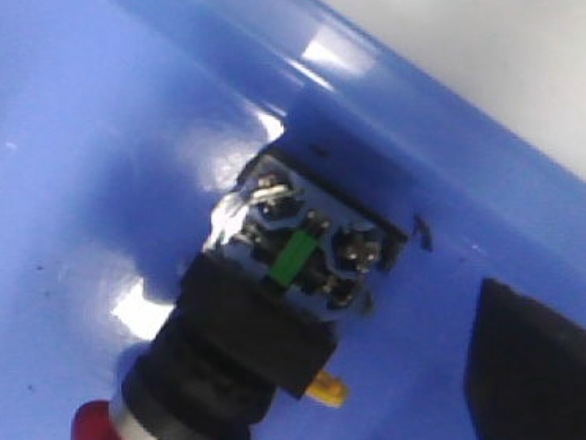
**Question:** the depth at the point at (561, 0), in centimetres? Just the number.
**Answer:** 17.8

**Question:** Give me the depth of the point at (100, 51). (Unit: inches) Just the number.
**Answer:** 7.1

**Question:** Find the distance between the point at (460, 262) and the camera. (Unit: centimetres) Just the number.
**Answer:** 18.3

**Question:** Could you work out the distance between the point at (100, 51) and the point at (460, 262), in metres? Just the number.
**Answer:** 0.098

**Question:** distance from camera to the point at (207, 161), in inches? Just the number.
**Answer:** 7.1

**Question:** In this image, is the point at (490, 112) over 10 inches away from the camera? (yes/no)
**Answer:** no

